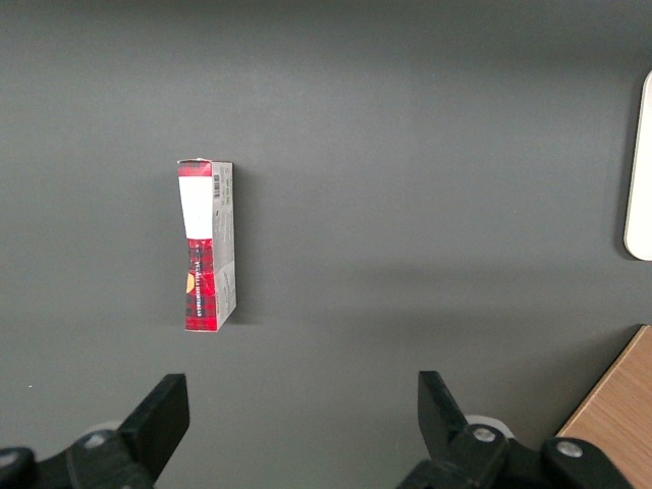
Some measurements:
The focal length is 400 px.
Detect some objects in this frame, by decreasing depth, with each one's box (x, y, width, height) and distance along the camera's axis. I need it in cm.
- brown wooden board: [559, 326, 93, 163]; 53.9 cm
- red and white box: [178, 159, 58, 173]; 44.1 cm

